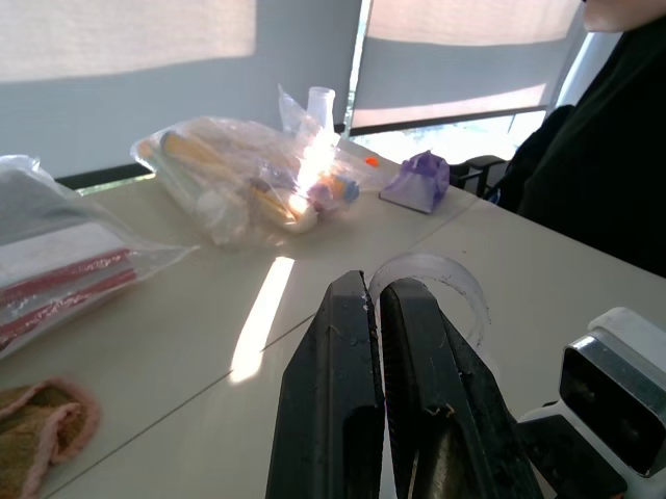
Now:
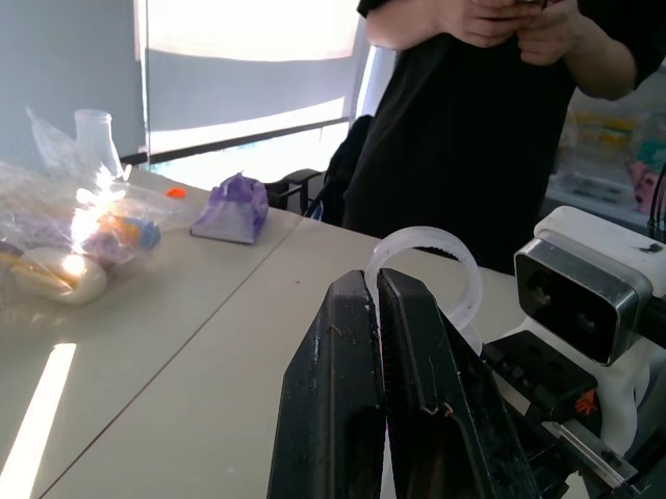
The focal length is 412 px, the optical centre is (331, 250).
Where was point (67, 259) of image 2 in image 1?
[294, 199]
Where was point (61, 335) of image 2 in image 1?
[282, 252]
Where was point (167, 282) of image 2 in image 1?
[357, 231]
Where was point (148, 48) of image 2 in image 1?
[366, 36]
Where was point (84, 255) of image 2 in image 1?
[306, 198]
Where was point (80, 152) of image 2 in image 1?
[309, 120]
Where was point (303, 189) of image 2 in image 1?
[483, 175]
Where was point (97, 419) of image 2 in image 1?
[303, 311]
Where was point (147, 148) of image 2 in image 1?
[348, 120]
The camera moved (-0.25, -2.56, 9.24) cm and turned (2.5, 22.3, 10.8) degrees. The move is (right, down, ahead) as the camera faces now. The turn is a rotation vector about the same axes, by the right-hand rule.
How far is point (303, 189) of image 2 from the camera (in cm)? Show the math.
Same point in image 1: (483, 175)
Lens distortion: small
Corrected for the turn = (483, 175) rotated by (-2.5, -22.3, -10.8) degrees = (303, 186)
Disparity in y = 186 - 189 = -3 px, too small to triangulate
Depth ~ 129.3 cm
